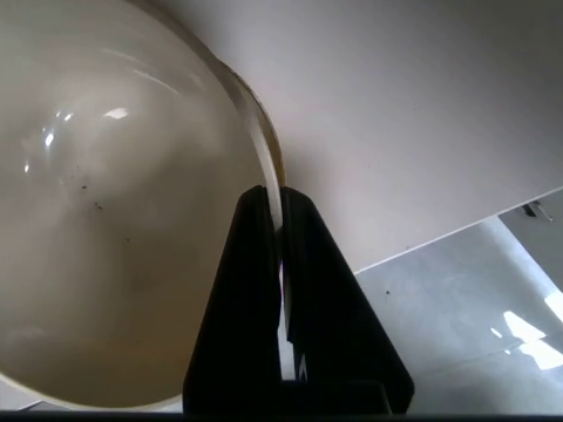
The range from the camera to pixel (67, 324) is 17 cm.
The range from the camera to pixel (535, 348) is 58 cm.
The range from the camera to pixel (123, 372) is 16 cm.
